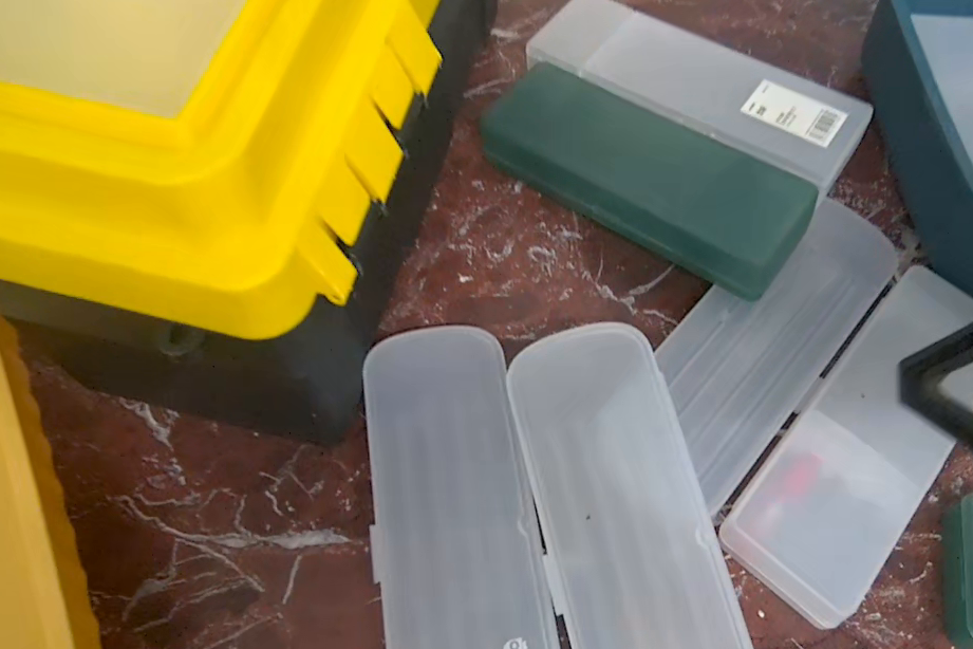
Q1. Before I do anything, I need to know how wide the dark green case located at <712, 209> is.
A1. About 7.3 cm, judging by the image.

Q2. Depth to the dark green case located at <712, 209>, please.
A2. Somewhere near 39.2 cm.

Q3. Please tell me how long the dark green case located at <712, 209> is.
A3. Approximately 19.5 cm.

